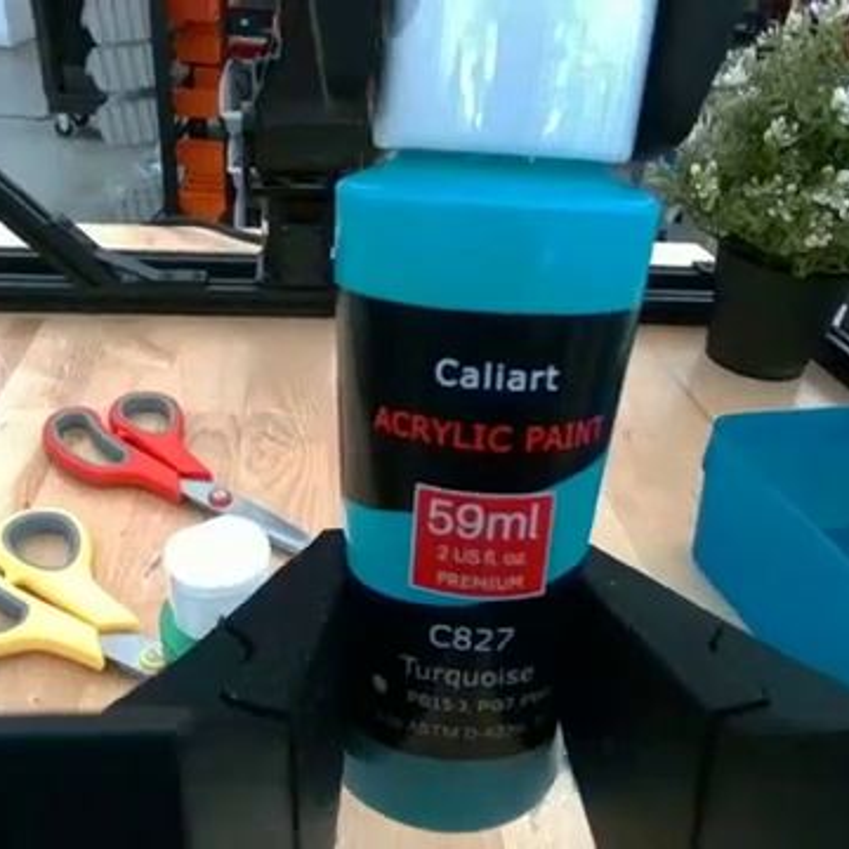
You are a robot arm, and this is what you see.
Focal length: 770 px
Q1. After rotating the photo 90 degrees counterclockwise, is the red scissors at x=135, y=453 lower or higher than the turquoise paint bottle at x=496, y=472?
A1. Lower

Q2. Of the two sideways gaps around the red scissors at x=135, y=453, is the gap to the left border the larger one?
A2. No

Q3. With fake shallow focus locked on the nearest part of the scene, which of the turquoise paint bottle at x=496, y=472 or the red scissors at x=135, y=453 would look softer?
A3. The red scissors

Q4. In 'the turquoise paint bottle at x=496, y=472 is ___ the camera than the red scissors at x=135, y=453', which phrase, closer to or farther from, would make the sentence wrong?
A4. Farther from

